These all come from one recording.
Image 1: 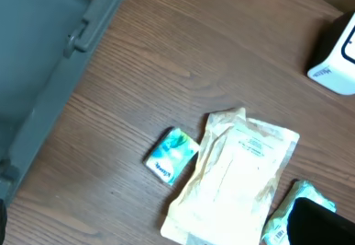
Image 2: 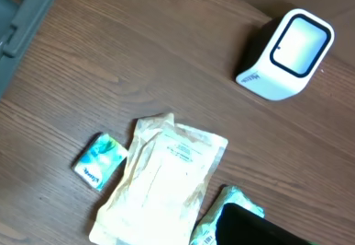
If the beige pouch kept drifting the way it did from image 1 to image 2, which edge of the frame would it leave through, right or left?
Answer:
left
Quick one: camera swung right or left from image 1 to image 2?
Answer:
right
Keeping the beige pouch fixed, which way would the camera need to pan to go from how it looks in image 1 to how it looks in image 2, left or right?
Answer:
right
